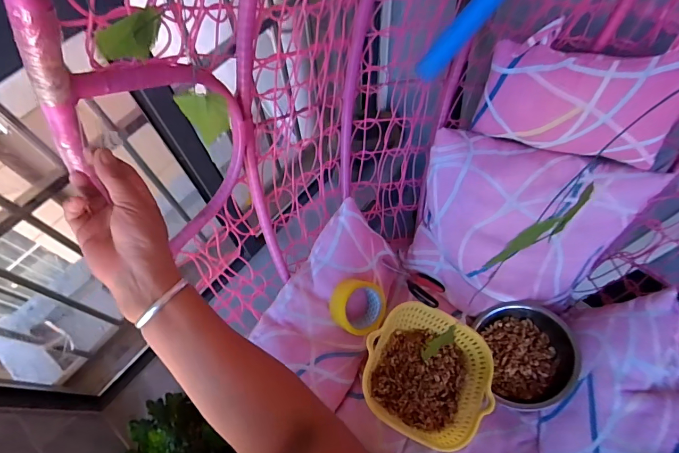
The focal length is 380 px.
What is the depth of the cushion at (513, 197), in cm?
81.5
